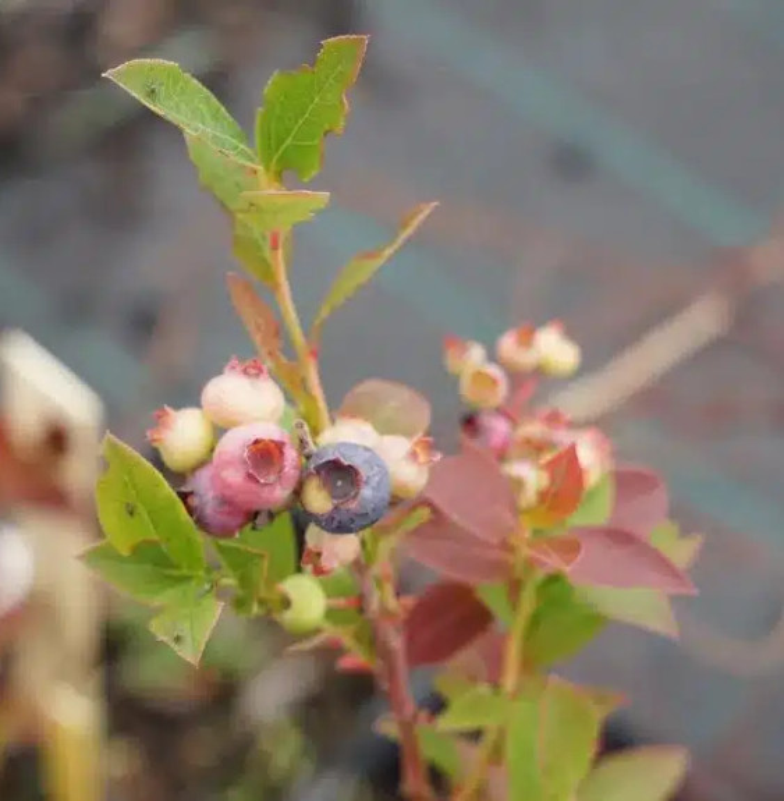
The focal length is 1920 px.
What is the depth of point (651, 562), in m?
0.278
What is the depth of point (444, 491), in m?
0.279
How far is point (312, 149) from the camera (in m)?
0.247
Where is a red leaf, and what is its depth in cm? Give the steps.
Location: (625, 563)
Opposite edges: (571, 532), (692, 584)
Apparent size = √((692 - 571)² + (584 - 532)²) = 132 px
Real size ≈ 1.9 cm
Depth = focal length · real size / apparent size = 1920 · 1.9 / 132 = 27.6 cm
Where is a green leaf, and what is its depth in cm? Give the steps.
Location: (307, 109)
Opposite edges: (268, 174), (351, 36)
Apparent size = √((351 - 268)² + (174 - 36)²) = 161 px
Real size ≈ 2.0 cm
Depth = focal length · real size / apparent size = 1920 · 2.0 / 161 = 23.9 cm
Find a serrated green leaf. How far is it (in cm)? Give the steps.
Location: (183, 103)
Opposite edges: (121, 64), (255, 159)
Apparent size = √((255 - 121)² + (159 - 64)²) = 164 px
Real size ≈ 2.0 cm
Depth = focal length · real size / apparent size = 1920 · 2.0 / 164 = 23.4 cm
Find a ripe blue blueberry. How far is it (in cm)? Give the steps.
Location: (346, 488)
Opposite edges: (320, 528), (369, 449)
Apparent size = √((369 - 320)² + (528 - 449)²) = 93 px
Real size ≈ 1.2 cm
Depth = focal length · real size / apparent size = 1920 · 1.2 / 93 = 24.8 cm
